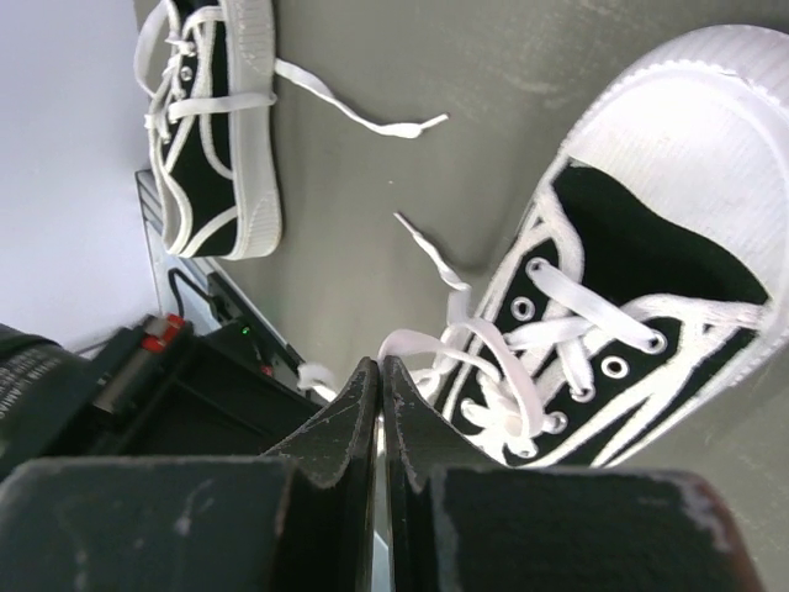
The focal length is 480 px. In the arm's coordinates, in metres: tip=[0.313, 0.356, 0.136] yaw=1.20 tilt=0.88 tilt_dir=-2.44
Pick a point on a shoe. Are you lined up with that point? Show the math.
Shoe: at (636, 299)
Spot straight below the gripper: (480, 312)
Error right in the image ≈ 0.045 m
Error up in the image ≈ 0.015 m
Image right, in the arm's axes = (cos(yaw), sin(yaw)) = (cos(1.20), sin(1.20)) = (0.362, 0.932)
Image up, in the arm's axes = (-sin(yaw), cos(yaw)) = (-0.932, 0.362)
Move = error right × image right + error up × image up = 0.045 × (0.362, 0.932) + 0.015 × (-0.932, 0.362) = (0.002, 0.047) m
Target = tip + move = (0.313, 0.356) + (0.002, 0.047) = (0.315, 0.403) m
Distance to move = √(0.002² + 0.047²) = 0.047 m
Lined up (within 0.02 m)? 0.047 ≥ 0.02, so no
